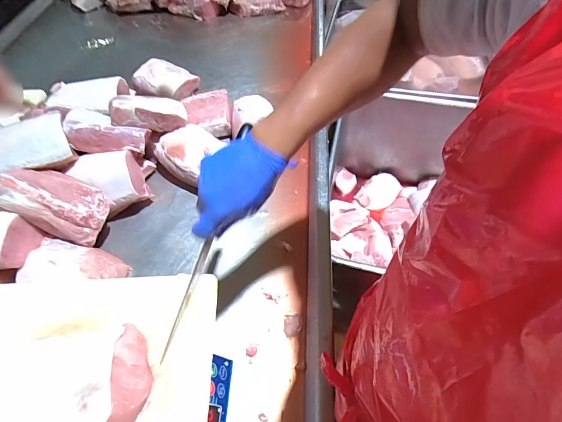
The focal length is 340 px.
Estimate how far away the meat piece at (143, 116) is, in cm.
76.6
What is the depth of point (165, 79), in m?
0.942
